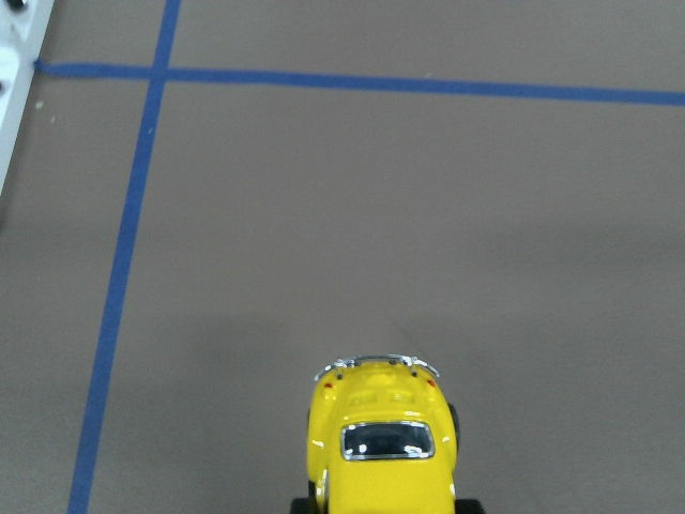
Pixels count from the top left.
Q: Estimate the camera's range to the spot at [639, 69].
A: The depth is 33.1cm.
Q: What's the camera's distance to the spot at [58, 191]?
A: That's 30.3cm.
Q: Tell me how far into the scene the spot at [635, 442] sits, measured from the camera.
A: Around 25.9cm.
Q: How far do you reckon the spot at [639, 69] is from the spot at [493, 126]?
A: Roughly 11.2cm.
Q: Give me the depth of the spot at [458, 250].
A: About 29.2cm from the camera.
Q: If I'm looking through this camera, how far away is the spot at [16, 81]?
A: It's roughly 30.9cm from the lens.
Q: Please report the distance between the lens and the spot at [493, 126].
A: About 31.7cm from the camera.
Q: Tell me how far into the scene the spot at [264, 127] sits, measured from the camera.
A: Somewhere near 31.6cm.
